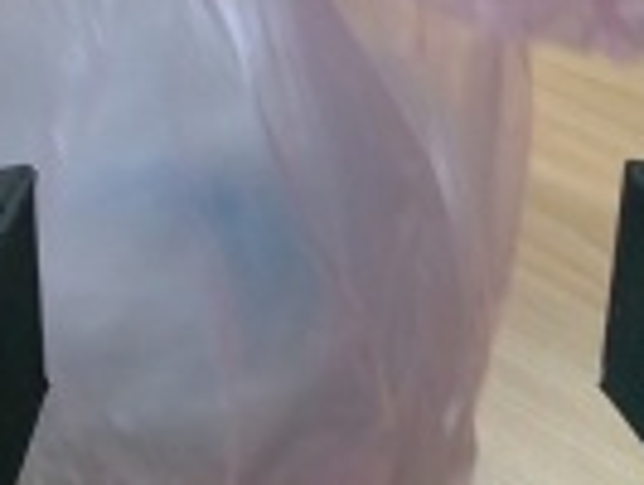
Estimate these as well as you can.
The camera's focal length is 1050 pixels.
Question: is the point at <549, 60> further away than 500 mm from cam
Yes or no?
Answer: No

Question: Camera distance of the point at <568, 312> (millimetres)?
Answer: 303 mm

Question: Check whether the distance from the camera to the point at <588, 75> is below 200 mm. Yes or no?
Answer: No

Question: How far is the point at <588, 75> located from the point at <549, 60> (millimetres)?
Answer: 14 mm

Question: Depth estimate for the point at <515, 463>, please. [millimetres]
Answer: 274 mm

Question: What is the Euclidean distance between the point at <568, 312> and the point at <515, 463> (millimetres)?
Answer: 51 mm

